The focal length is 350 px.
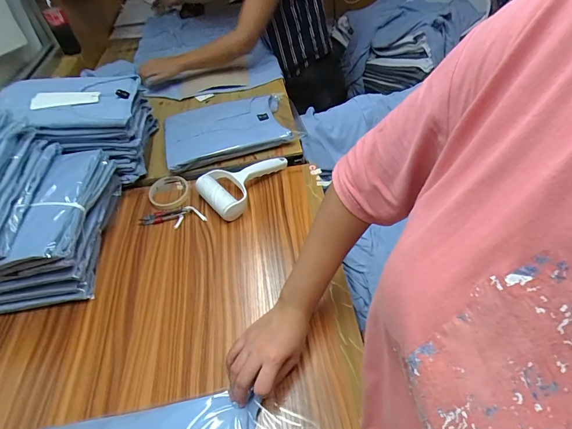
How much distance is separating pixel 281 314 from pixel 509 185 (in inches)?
13.32

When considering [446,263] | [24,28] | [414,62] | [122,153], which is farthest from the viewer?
[414,62]

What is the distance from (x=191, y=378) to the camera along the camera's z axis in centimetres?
47.6

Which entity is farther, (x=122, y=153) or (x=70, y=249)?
(x=122, y=153)

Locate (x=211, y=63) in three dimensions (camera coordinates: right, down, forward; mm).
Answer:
(-218, -442, 1007)

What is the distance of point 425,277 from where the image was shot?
22.6cm

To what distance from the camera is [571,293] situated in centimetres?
15.9

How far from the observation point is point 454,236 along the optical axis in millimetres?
216

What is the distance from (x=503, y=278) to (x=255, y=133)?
2.105ft

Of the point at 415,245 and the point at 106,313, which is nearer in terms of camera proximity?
the point at 415,245

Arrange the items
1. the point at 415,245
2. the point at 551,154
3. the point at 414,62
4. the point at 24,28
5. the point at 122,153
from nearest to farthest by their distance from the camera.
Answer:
the point at 551,154, the point at 415,245, the point at 122,153, the point at 24,28, the point at 414,62

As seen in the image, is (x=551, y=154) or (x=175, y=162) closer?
(x=551, y=154)

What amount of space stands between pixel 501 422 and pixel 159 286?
514 millimetres

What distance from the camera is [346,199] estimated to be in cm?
41.6

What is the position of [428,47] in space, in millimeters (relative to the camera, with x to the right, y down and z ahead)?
(595, -697, 1440)

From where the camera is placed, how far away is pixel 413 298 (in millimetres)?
230

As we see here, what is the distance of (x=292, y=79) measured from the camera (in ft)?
3.845

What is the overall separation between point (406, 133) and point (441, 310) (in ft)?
0.574

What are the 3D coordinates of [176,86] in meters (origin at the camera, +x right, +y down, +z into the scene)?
(-0.317, -0.371, 0.998)

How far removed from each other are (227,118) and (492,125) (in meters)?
0.687

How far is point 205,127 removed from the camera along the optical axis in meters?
0.788

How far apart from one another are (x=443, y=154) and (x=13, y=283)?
0.622 meters

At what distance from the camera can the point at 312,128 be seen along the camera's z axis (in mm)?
944
